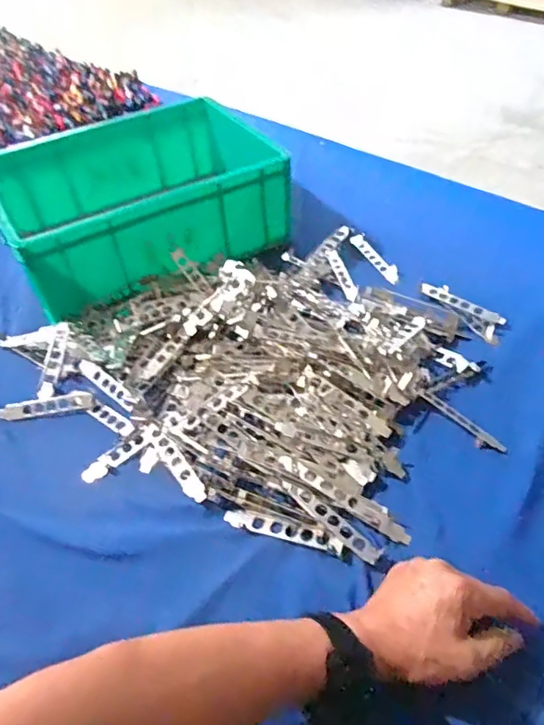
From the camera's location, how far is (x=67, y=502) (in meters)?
0.567

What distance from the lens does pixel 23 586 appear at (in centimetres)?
50.2

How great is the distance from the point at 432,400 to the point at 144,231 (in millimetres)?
442

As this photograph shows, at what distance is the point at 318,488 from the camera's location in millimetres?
528

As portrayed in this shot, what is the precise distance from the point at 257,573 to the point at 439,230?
0.602 m

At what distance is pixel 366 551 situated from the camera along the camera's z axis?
49.0 centimetres

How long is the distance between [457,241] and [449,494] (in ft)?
1.440

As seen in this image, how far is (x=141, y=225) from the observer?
0.731 meters

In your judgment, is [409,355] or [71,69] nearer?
[409,355]

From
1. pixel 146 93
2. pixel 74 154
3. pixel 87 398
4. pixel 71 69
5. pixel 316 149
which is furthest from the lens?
pixel 71 69

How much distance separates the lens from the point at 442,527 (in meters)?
0.518

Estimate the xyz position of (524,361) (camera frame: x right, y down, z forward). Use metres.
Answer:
(0.312, -0.001, 0.663)

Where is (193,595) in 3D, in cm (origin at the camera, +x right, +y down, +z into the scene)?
(-7.2, 21.3, 49.1)

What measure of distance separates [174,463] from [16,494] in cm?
17.2

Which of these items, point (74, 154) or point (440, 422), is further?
point (74, 154)

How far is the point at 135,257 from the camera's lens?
75.5 centimetres

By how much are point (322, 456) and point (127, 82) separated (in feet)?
4.219

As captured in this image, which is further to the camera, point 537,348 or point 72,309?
point 72,309

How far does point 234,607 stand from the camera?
1.584 feet

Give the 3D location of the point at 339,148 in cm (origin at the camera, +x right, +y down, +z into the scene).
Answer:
(14.0, -44.4, 111.1)

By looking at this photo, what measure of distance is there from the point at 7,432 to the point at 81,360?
0.404 feet

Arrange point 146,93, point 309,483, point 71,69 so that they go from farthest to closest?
point 71,69 → point 146,93 → point 309,483

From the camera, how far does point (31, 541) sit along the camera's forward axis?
0.533 m
